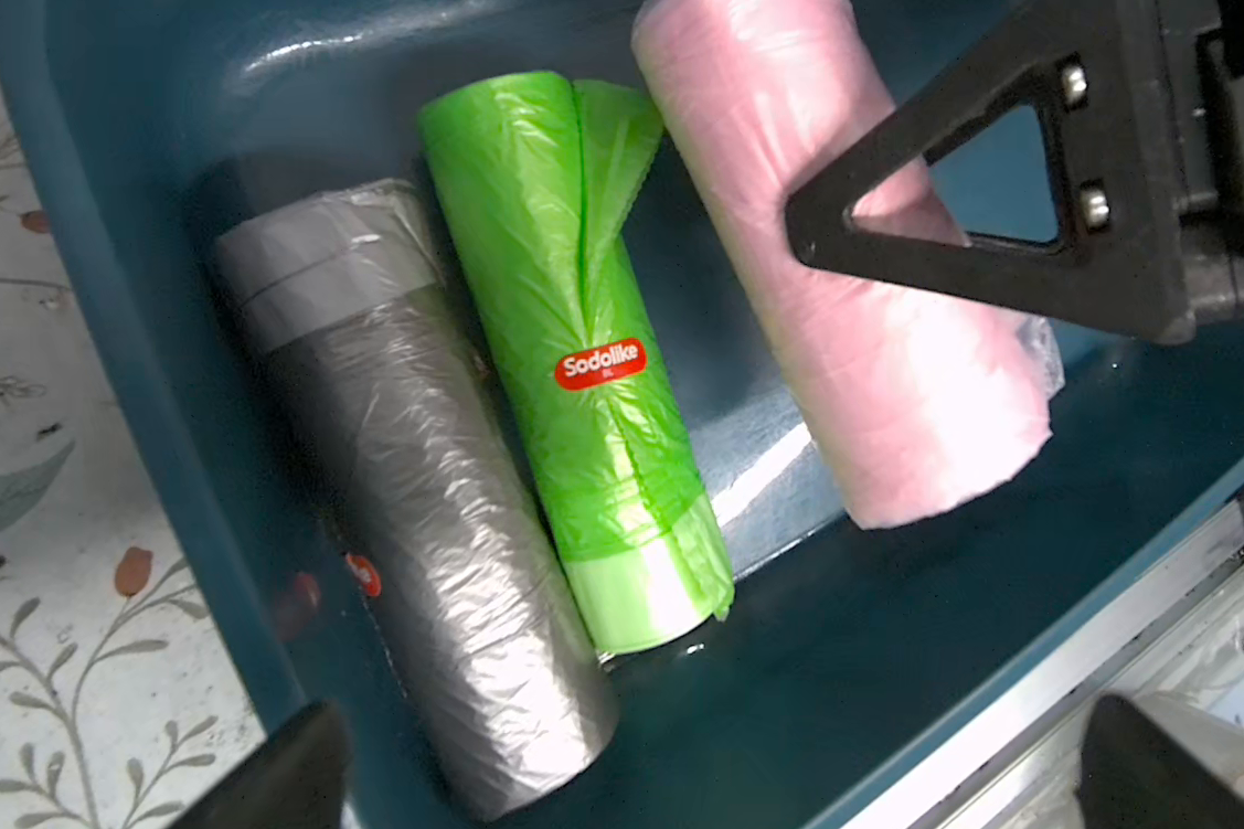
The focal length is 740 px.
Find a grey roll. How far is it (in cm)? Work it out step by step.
Location: (360, 342)
Edge pixels: (304, 200), (554, 789)
Span in the image = √((554 - 304)² + (789 - 200)²) = 640 px
True span ≈ 14.4 cm
Depth = focal length · true span / span in the image = 740 · 14.4 / 640 = 16.6 cm
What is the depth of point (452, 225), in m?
0.19
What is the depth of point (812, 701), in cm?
21.2
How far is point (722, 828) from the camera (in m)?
0.18
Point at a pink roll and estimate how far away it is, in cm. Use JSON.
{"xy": [920, 375], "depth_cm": 16.3}
